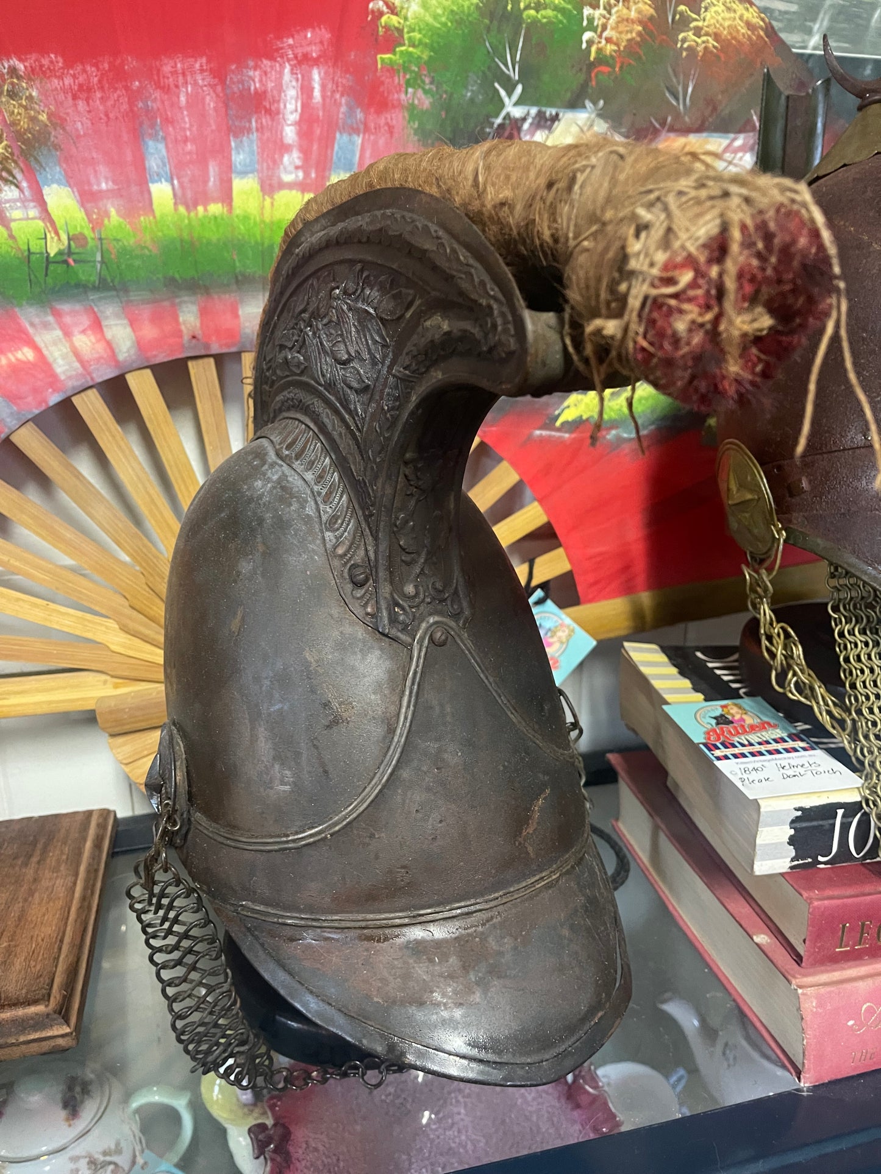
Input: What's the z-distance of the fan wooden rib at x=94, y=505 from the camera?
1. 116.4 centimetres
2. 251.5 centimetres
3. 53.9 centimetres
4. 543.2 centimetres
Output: 3
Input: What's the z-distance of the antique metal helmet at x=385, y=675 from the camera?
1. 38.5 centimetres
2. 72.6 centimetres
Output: 1
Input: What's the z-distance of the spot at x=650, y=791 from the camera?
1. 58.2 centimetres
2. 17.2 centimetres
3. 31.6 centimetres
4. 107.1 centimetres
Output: 1
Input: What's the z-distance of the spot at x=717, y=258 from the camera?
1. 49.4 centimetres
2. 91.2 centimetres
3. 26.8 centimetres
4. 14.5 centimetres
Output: 3
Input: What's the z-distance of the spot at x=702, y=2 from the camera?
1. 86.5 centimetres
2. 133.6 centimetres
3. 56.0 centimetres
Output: 3
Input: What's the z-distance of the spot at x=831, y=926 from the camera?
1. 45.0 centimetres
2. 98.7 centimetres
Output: 1
